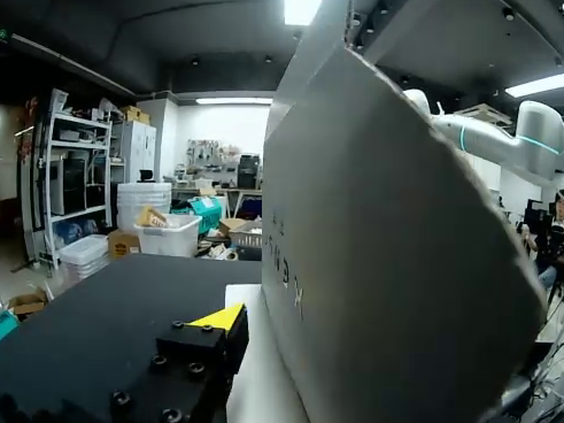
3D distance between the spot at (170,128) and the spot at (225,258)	4.3 meters
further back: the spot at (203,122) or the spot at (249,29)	the spot at (203,122)
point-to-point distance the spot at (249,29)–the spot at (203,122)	2.3 meters
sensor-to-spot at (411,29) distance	2.4 meters
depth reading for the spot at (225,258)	1.3 meters
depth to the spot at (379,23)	2.2 meters
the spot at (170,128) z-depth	4.5 meters
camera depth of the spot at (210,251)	1.4 meters
